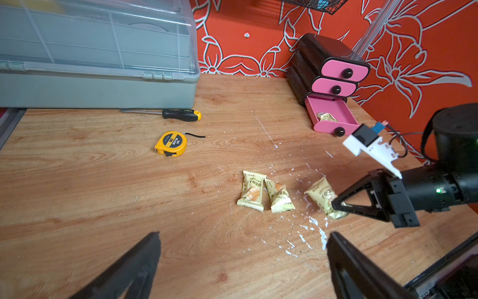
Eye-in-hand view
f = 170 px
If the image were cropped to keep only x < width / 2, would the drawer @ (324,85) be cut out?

Yes

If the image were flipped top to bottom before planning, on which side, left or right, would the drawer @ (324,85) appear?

Right

